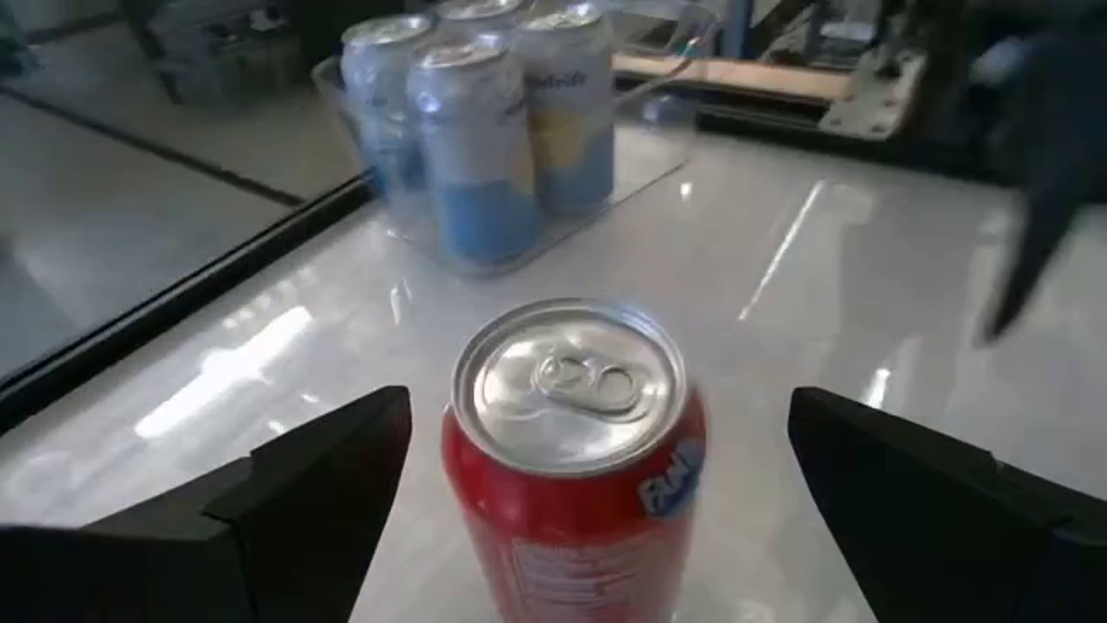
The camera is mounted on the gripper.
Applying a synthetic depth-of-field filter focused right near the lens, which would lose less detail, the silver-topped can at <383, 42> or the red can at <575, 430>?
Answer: the red can
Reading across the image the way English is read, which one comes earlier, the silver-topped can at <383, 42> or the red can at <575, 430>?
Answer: the silver-topped can
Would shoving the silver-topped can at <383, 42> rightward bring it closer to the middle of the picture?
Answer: yes
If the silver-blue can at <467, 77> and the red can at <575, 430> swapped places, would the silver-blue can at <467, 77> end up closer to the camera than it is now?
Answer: yes
